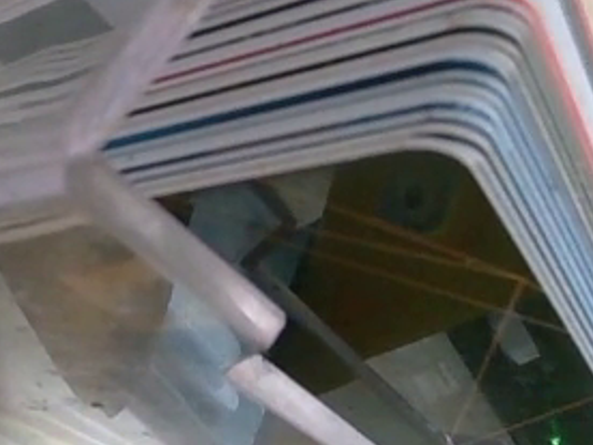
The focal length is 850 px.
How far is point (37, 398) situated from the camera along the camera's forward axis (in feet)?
0.317

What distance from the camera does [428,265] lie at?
0.059 metres

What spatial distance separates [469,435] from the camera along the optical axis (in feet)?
0.272

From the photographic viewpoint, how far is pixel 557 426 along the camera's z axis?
81mm

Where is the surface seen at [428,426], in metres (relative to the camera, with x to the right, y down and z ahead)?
(0.012, 0.019, 0.082)

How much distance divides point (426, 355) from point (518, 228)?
0.72 inches

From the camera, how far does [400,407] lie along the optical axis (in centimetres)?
7.8

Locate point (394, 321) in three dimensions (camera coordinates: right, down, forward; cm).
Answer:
(0.7, 0.7, 6.6)

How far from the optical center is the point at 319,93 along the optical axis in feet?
0.171

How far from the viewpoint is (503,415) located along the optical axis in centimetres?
7.9

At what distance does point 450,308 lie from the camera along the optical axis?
0.210 feet

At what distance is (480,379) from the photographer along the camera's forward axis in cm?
7.3

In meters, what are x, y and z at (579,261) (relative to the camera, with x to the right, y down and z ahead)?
(0.020, 0.003, 0.064)
